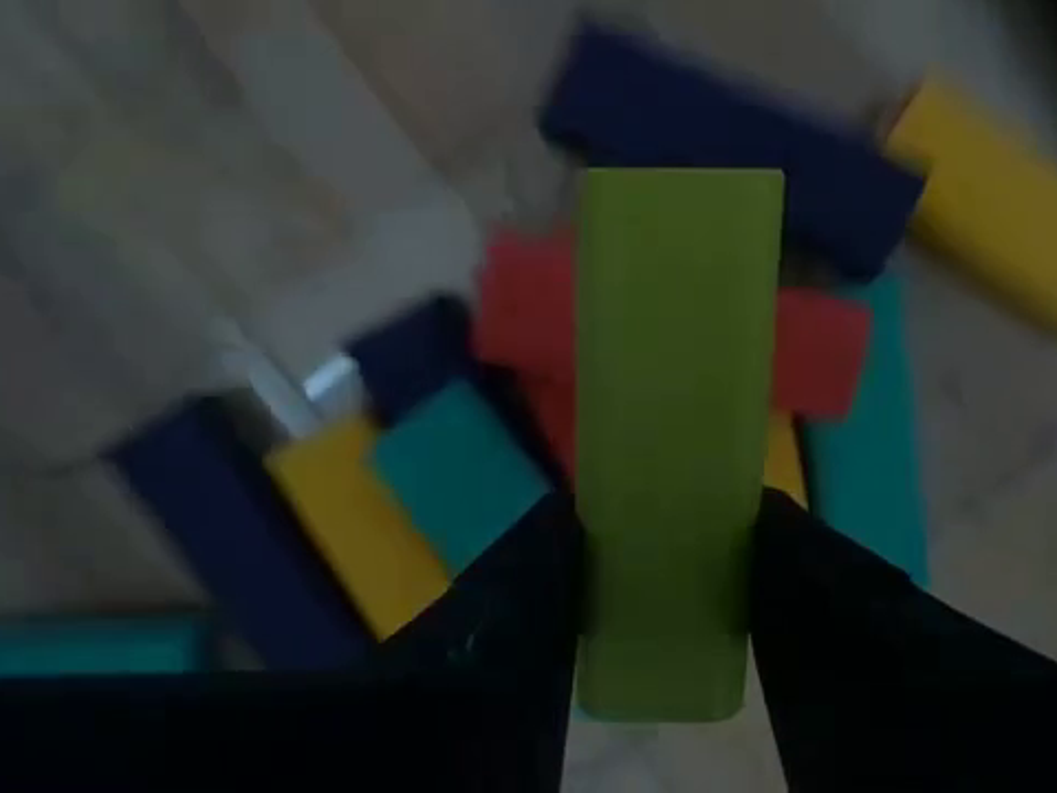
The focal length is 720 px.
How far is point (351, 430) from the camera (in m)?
0.156
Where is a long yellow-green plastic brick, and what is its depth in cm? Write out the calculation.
Position in the image: (677, 419)
Endpoints: (655, 720), (682, 168)
Apparent span = √((682 − 655)² + (720 − 168)²) = 553 px
Actual span ≈ 7.2 cm
Depth = focal length × actual span / apparent span = 720 × 7.2 / 553 = 9.4 cm
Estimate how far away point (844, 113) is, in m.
0.166
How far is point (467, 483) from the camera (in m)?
0.142
